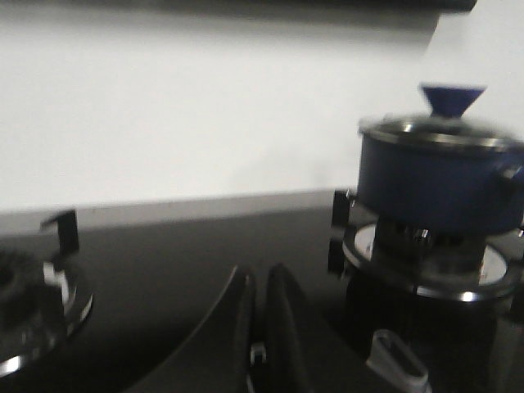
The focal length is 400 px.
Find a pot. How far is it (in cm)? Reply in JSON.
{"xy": [440, 172], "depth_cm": 33.9}
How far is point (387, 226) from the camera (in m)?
0.423
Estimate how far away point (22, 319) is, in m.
0.306
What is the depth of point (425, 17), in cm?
66.3
